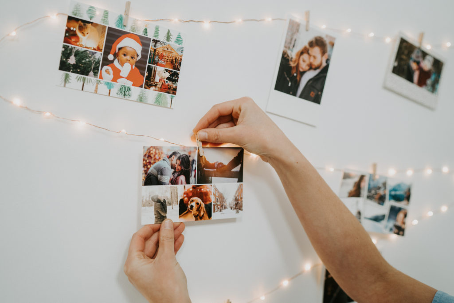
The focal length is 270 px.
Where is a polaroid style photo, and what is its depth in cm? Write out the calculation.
Position in the image: (301, 73)
Opposite edges: (292, 119), (304, 22)
Apparent size = √((304 - 292)² + (119 - 22)²) = 98 px
Actual size ≈ 15.9 cm
Depth = focal length · actual size / apparent size = 270 · 15.9 / 98 = 43.8 cm
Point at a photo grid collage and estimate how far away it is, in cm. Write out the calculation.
Position in the image: (191, 183)
Opposite edges: (142, 187), (242, 180)
Apparent size = √((242 - 142)² + (187 - 180)²) = 100 px
Actual size ≈ 14.2 cm
Depth = focal length · actual size / apparent size = 270 · 14.2 / 100 = 38.3 cm
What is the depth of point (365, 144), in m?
0.51
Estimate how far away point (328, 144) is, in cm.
47.5
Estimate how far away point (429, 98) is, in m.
0.56
